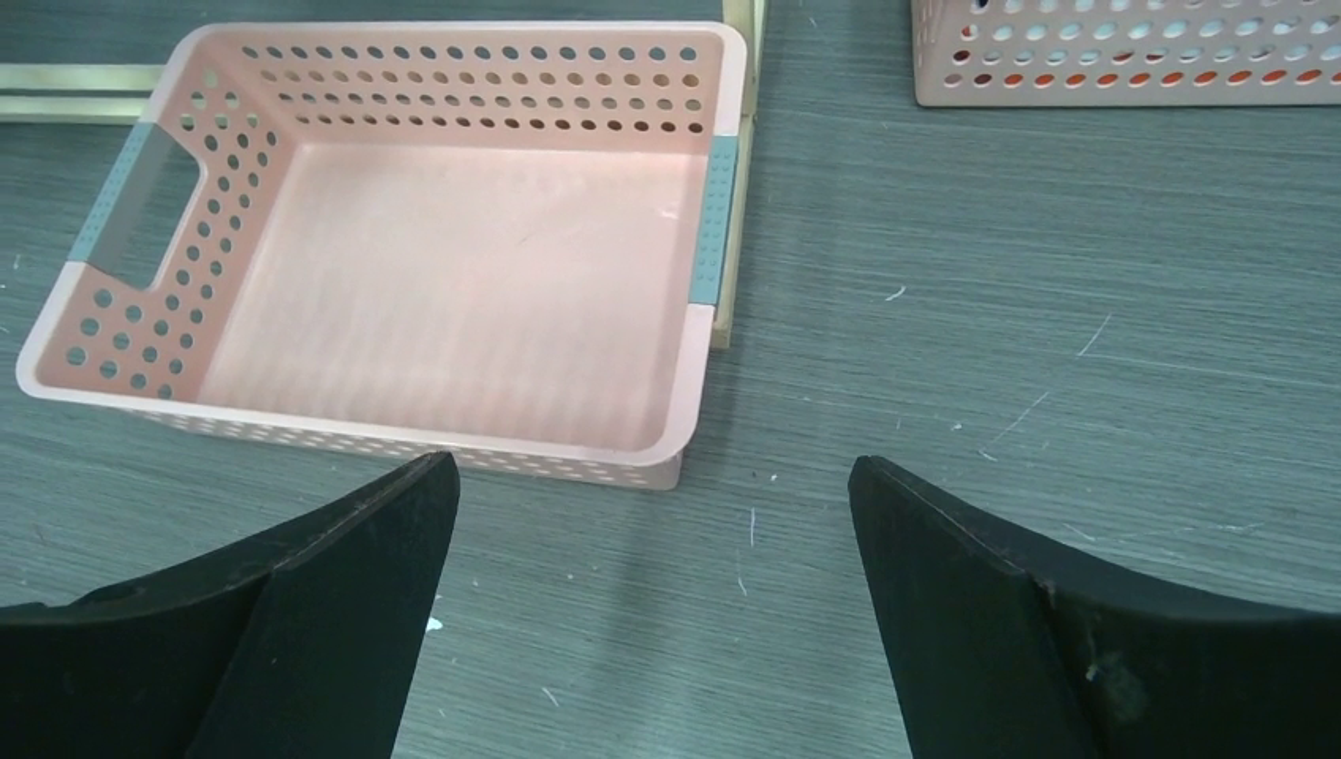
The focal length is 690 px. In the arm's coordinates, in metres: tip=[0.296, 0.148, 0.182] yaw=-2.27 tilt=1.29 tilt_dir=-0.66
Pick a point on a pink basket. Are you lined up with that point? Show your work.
Pink basket: at (435, 285)
Where the gripper would land if lowered vertically: (709, 582)
Error right in the picture ≈ -0.144 m
Error up in the picture ≈ 0.160 m
Picture right, in the arm's axes = (cos(yaw), sin(yaw)) = (cos(-2.27), sin(-2.27)) = (-0.644, -0.765)
Picture up, in the arm's axes = (-sin(yaw), cos(yaw)) = (0.765, -0.644)
Move = error right × picture right + error up × picture up = -0.144 × (-0.644, -0.765) + 0.160 × (0.765, -0.644) = (0.215, 0.007) m
New position = tip + move = (0.296, 0.148) + (0.215, 0.007) = (0.511, 0.155) m
Length of the move = √(0.215² + 0.007²) = 0.215 m
Lined up (within 0.02 m)? 0.215 ≥ 0.02, so no
